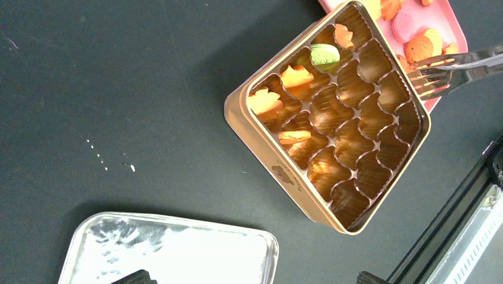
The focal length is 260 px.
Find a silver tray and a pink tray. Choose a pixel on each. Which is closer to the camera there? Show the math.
Silver tray: at (189, 251), depth: about 23.7 cm
Pink tray: at (437, 14), depth: about 39.8 cm
Compare the depths: 23.7 < 39.8
Closer to the camera: silver tray
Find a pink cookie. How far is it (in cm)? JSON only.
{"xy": [404, 26], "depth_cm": 36.1}
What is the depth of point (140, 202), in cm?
22.4
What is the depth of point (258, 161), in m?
0.271
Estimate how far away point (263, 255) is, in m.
0.269
